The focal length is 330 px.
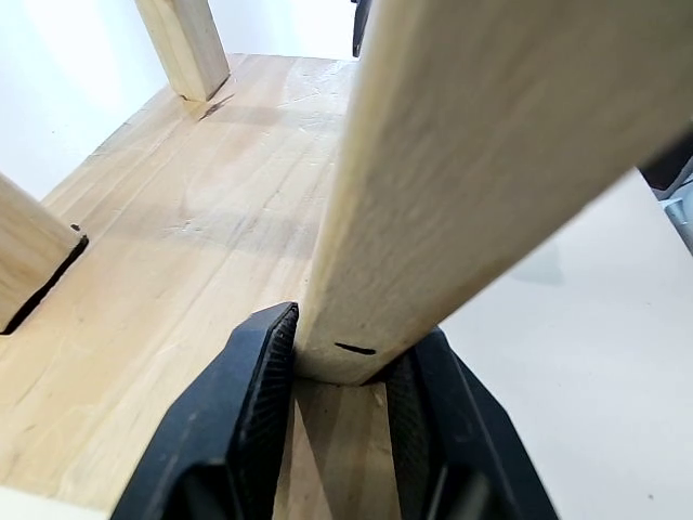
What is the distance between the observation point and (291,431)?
3.43 inches

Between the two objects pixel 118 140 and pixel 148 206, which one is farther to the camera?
pixel 118 140

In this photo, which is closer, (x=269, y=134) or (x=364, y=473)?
(x=364, y=473)

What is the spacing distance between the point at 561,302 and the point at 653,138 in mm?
115

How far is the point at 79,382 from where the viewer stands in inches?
3.65

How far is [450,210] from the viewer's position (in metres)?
0.04

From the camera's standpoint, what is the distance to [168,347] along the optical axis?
0.10m

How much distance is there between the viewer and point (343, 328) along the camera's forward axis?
0.208 ft

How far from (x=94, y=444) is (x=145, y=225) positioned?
3.30 inches

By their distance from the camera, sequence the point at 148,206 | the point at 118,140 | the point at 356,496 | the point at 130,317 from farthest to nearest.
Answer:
the point at 118,140
the point at 148,206
the point at 130,317
the point at 356,496

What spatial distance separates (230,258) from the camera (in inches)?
4.80

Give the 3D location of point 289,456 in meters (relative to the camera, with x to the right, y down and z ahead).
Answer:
(-0.014, 0.044, 0.084)

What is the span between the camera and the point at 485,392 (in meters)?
0.06

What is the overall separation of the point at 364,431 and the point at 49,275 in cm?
11.8

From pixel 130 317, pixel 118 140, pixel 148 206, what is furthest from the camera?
pixel 118 140

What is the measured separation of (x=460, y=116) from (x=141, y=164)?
0.580 feet

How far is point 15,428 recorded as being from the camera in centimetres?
8.6

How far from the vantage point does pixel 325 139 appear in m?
0.17

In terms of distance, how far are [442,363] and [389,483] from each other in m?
0.04

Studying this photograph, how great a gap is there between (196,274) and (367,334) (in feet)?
0.26

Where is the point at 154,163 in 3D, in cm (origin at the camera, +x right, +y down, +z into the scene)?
(-9.5, -6.0, 16.4)

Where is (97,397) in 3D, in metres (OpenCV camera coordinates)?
(-0.068, 0.031, 0.090)

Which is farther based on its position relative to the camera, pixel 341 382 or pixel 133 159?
pixel 133 159
